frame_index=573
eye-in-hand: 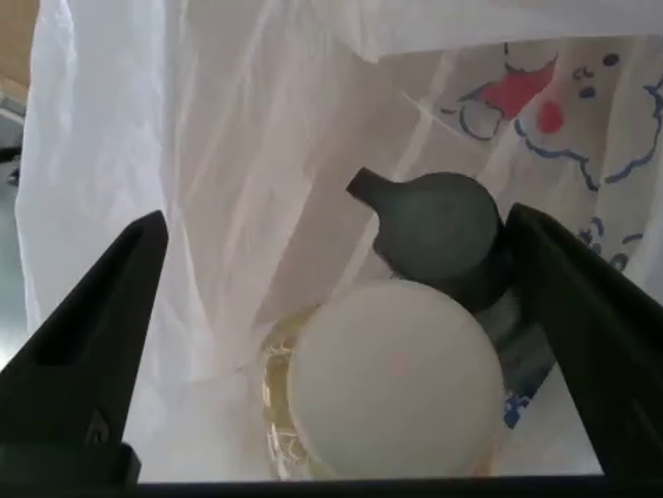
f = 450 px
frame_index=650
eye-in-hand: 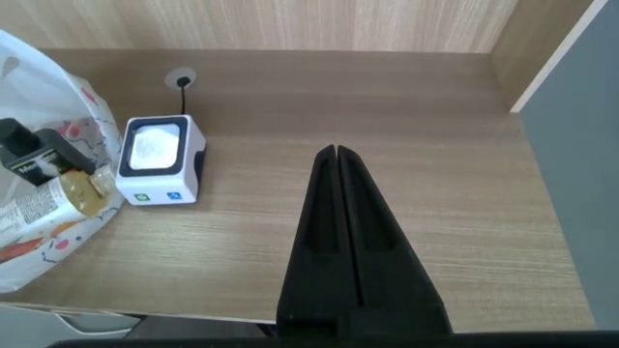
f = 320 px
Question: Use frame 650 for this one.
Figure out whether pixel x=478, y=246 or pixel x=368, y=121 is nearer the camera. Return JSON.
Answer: {"estimate": "pixel x=478, y=246"}

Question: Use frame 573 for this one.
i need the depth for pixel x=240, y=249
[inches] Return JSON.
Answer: {"estimate_in": 10.2}

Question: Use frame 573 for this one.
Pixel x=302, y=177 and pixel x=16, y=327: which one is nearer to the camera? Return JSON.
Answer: {"estimate": "pixel x=302, y=177"}

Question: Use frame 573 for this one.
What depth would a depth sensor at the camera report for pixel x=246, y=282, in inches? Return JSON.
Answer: {"estimate_in": 10.5}

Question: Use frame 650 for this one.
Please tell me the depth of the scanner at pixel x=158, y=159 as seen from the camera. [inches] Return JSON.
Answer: {"estimate_in": 16.4}

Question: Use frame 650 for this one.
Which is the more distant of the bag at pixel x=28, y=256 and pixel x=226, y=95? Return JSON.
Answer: {"estimate": "pixel x=226, y=95"}

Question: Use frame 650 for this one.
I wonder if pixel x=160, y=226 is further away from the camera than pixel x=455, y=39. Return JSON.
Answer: {"estimate": false}

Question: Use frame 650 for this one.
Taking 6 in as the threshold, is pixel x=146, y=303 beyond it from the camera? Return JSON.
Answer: {"estimate": true}

